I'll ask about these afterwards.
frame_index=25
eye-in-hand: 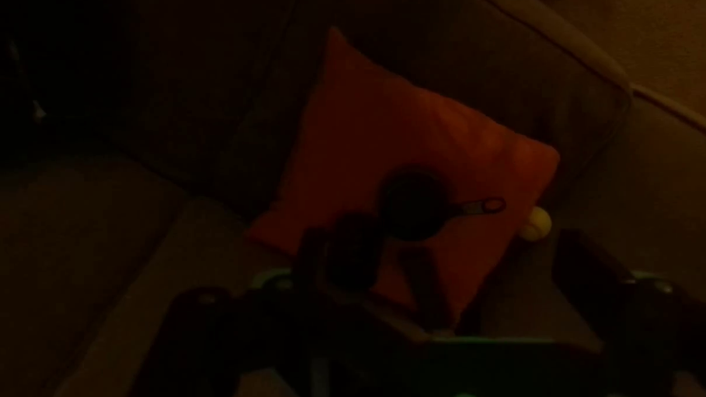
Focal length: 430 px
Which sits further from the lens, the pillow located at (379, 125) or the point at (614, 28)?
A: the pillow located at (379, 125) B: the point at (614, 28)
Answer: B
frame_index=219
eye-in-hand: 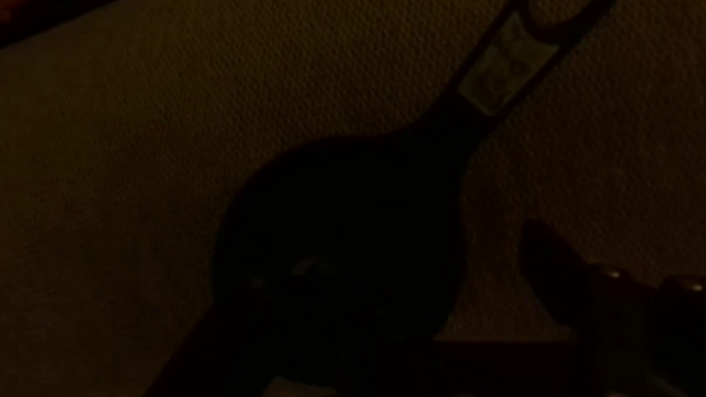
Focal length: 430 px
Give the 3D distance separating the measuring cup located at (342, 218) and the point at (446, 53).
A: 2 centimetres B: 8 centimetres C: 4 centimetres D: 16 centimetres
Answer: B
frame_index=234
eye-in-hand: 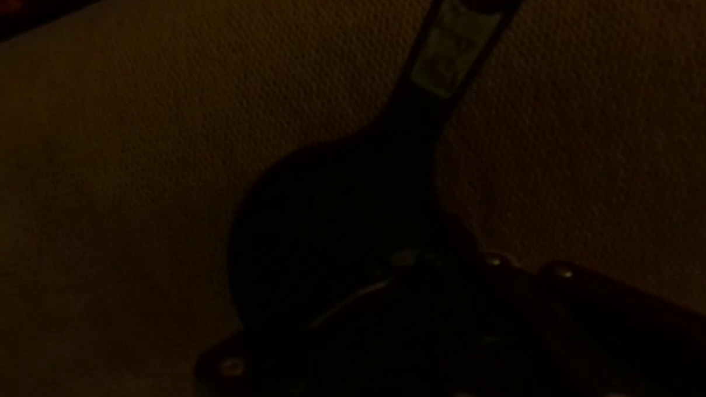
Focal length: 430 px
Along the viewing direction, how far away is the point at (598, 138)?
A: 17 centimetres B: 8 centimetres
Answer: A
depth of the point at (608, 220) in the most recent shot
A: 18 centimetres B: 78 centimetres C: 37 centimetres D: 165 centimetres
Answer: A
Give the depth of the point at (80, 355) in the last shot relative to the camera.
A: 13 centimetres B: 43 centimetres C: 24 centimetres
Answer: C
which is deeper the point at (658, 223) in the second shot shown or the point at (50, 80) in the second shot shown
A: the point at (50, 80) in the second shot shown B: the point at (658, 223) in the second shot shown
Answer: A
